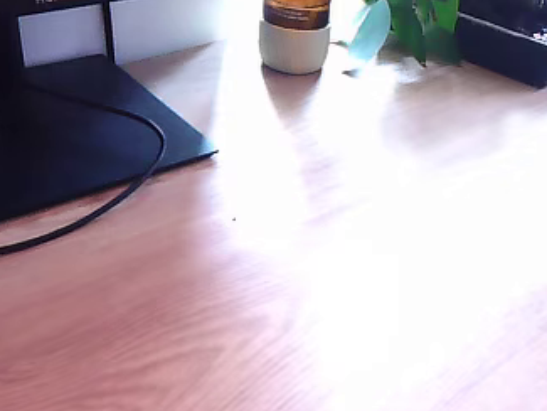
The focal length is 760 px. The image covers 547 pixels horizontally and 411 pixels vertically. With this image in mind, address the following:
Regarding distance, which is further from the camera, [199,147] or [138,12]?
[138,12]

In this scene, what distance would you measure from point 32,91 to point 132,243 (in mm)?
188

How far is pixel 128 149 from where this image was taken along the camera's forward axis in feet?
1.798

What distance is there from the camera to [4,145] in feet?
1.749

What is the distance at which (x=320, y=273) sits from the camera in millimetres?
460

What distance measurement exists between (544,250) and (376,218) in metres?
0.115

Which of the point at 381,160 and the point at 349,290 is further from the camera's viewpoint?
the point at 381,160

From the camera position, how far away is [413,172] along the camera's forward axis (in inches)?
22.39

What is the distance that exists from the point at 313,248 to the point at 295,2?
26.0 centimetres

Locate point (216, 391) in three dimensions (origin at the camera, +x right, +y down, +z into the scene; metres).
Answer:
(-0.029, 0.093, 0.376)

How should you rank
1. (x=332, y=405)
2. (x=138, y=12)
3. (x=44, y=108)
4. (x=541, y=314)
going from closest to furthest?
(x=332, y=405), (x=541, y=314), (x=44, y=108), (x=138, y=12)

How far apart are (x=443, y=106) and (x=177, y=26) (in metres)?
0.245

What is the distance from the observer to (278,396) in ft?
1.229

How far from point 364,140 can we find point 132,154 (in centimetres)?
18.0

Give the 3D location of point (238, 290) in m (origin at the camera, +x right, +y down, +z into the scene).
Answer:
(-0.021, 0.049, 0.442)

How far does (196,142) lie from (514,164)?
24.5 cm

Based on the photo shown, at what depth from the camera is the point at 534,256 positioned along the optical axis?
0.491 metres

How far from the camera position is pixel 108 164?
0.529m

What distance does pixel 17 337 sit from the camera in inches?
15.70

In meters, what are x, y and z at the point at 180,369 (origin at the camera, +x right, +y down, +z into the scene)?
(-0.047, 0.084, 0.386)

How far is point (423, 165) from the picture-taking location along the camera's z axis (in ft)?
1.893

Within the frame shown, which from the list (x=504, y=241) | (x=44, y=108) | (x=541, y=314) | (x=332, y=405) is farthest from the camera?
(x=44, y=108)
